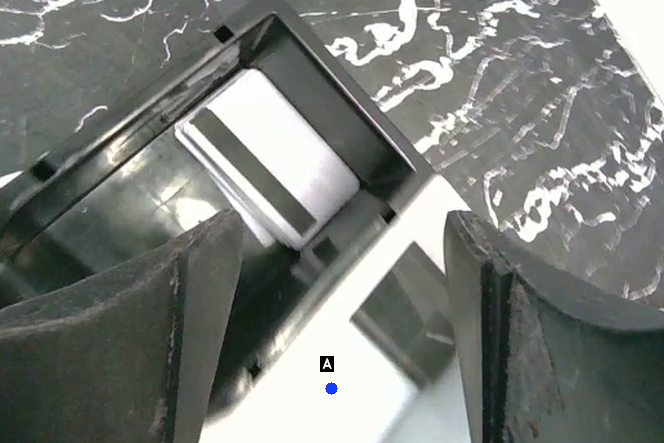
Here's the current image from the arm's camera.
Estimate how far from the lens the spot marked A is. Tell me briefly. Depth: 0.29 m.
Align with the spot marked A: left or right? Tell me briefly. Left, that's it.
